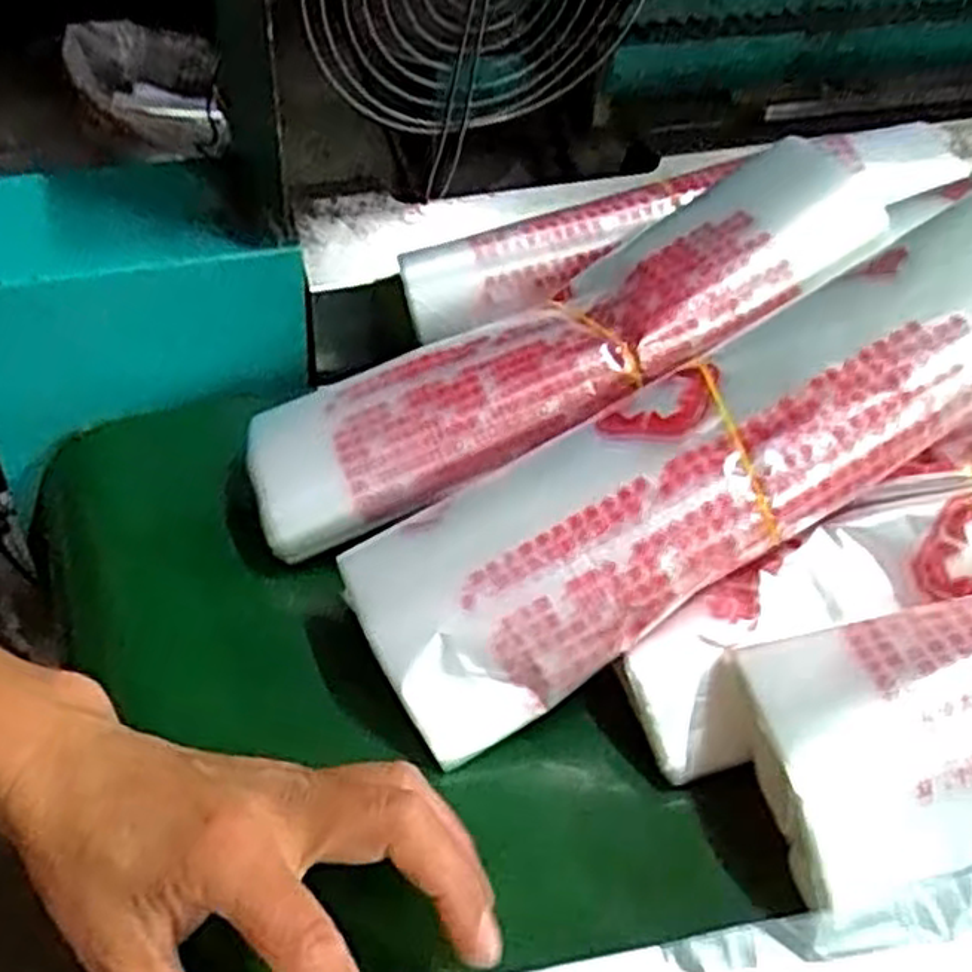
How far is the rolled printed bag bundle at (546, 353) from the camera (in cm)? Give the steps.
Endpoints: (258, 509), (875, 184)
Real size ~ 32.1 cm
Size in pixels = sqrt((875 - 258)**2 + (509 - 184)**2) = 697 px
Focal length ~ 990 px
Depth = focal length * real size / size in pixels = 990 * 32.1 / 697 = 45.6 cm
